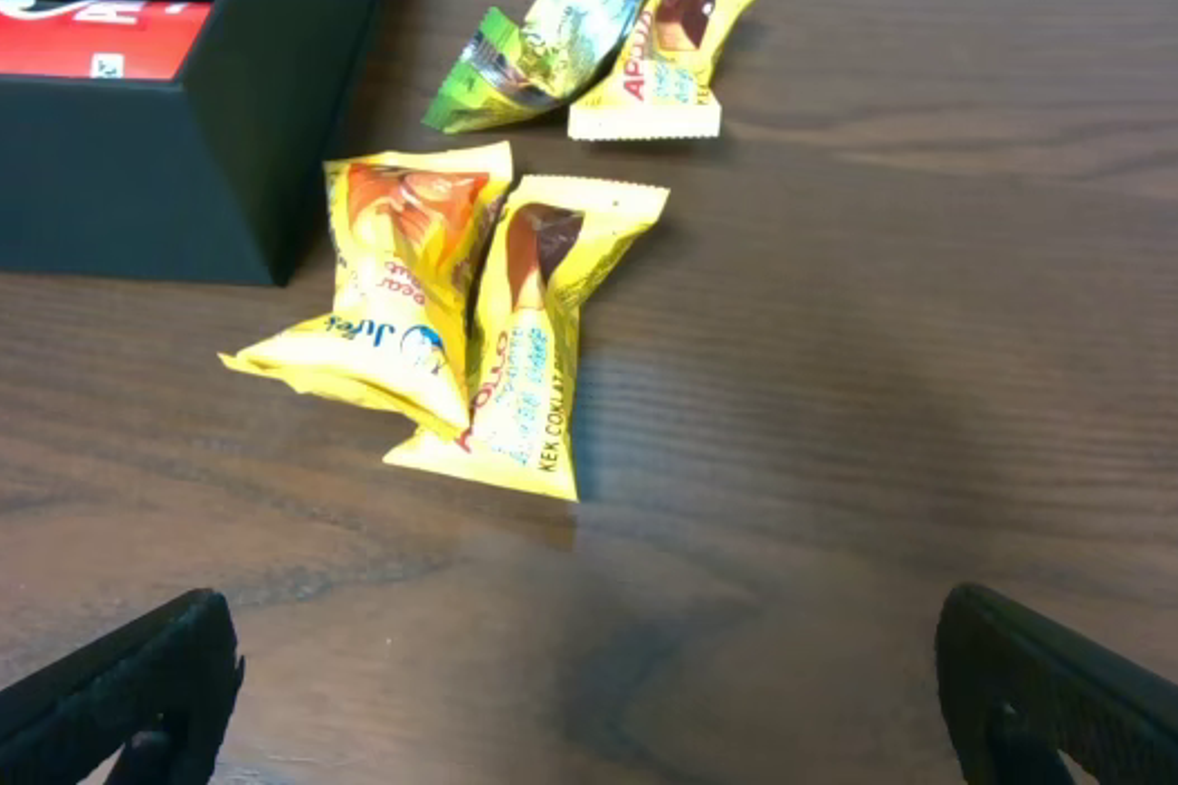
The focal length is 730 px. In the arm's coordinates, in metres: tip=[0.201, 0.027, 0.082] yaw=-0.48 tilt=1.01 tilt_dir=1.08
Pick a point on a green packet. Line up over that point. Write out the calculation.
Green packet: at (528, 65)
Going straight down, the gripper lands at: (564, 740)
Gap right in the picture ≈ -0.017 m
Gap up in the picture ≈ 0.212 m
Picture right, in the arm's axes = (cos(yaw), sin(yaw)) = (cos(-0.48), sin(-0.48)) = (0.887, -0.462)
Picture up, in the arm's axes = (-sin(yaw), cos(yaw)) = (0.462, 0.887)
Move = gap right * picture right + gap up * picture up = -0.017 * (0.887, -0.462) + 0.212 * (0.462, 0.887) = (0.083, 0.196) m
New position = tip + move = (0.201, 0.027) + (0.083, 0.196) = (0.284, 0.223) m
Distance to move = sqrt(0.083^2 + 0.196^2) = 0.213 m
Lined up before moving (within 0.02 m)? 0.213 >= 0.02, so no
